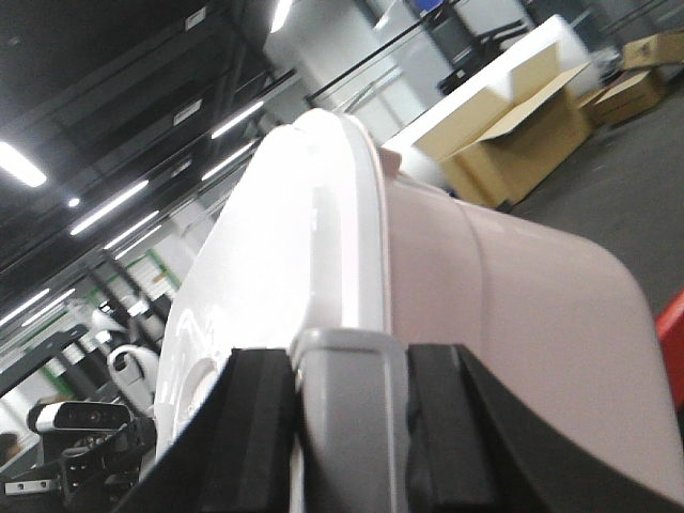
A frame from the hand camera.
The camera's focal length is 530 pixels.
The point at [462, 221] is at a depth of 19 cm.
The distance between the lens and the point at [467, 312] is 17 cm.
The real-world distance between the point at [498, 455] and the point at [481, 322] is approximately 8 cm.
